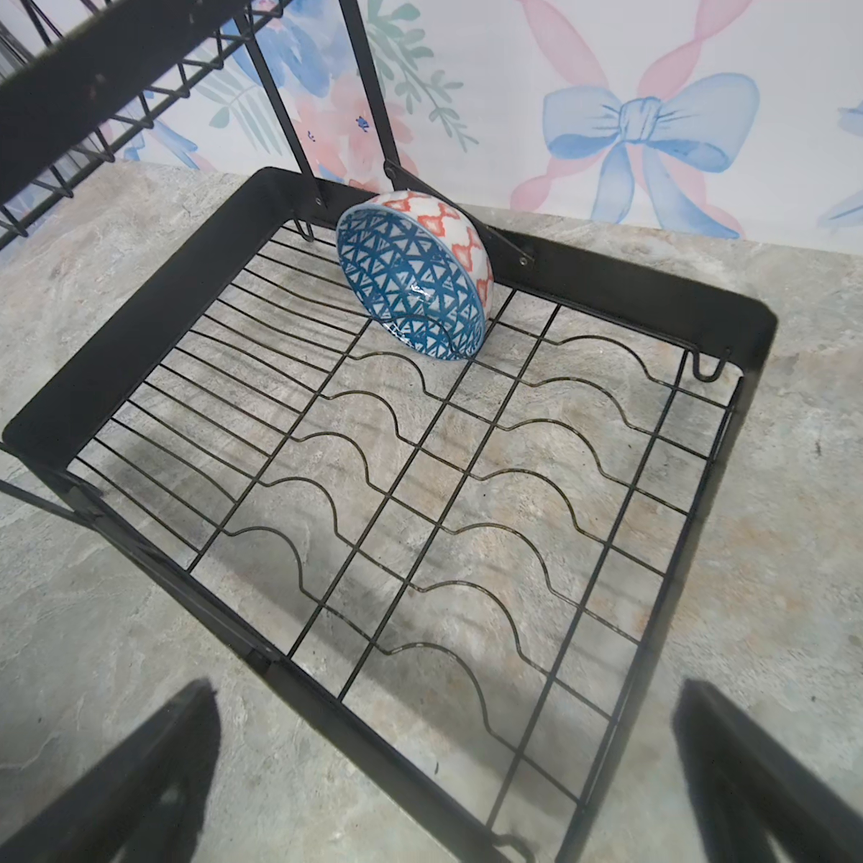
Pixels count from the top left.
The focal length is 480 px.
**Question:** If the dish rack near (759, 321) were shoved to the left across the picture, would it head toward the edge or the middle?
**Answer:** The middle

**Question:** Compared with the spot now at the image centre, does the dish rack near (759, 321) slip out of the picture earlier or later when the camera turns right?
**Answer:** Later

